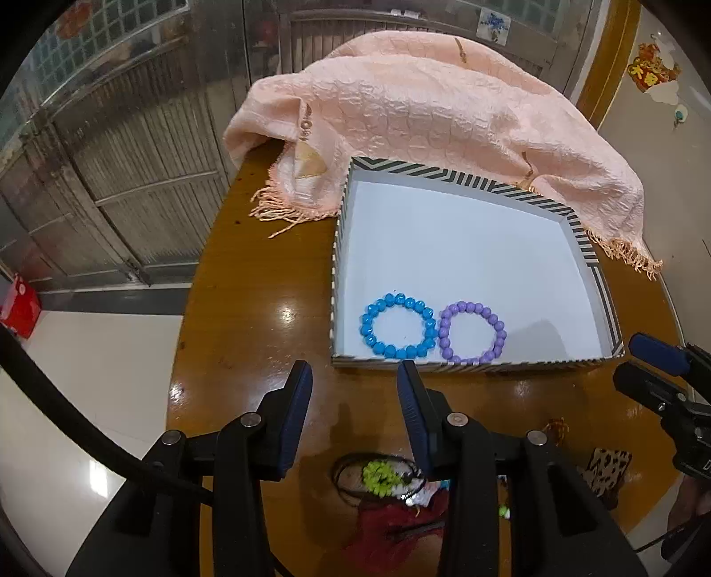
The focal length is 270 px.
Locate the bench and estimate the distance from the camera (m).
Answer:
(267, 311), 0.233 m

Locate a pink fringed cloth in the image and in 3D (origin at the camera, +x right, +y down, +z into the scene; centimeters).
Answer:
[436,116], at (9.7, -22.2, 26.8)

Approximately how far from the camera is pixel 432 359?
21.5 cm

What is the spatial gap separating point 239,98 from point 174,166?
0.307 meters

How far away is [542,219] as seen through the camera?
318 millimetres

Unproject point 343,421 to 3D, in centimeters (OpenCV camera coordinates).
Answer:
(-1.0, 9.4, 19.3)

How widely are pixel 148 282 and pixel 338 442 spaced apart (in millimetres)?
1423

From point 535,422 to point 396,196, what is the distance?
28.4cm

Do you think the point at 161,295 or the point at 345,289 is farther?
the point at 161,295

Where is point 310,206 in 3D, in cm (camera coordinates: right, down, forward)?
(-4.9, -9.9, 28.0)

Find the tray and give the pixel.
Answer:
(596, 266)

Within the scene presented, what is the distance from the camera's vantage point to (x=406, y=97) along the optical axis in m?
0.255

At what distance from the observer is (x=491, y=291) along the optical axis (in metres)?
0.252

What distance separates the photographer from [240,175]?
0.325 m

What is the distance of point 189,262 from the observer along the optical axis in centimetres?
102.7

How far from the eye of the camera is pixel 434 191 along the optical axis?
0.312 m

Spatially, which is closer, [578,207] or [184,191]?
[578,207]

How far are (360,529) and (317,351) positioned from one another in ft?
0.495

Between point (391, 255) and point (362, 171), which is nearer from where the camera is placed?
point (391, 255)

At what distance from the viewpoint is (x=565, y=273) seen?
277mm
